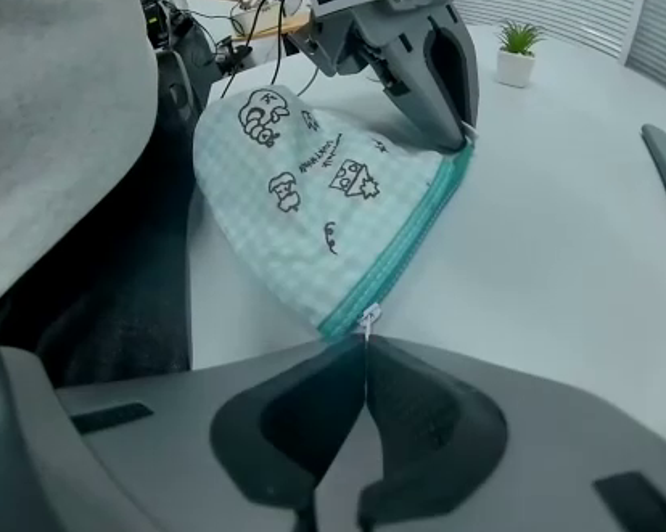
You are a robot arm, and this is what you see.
farther of point [341, 167] and point [370, 89] - point [370, 89]
greater camera distance (point [354, 238], point [583, 84]) - point [583, 84]
real distance point [481, 230] to point [356, 92] - 25.1 cm
camera proximity point [356, 92] vs point [234, 190] - point [234, 190]
point [481, 230] observed depth - 13.3 cm
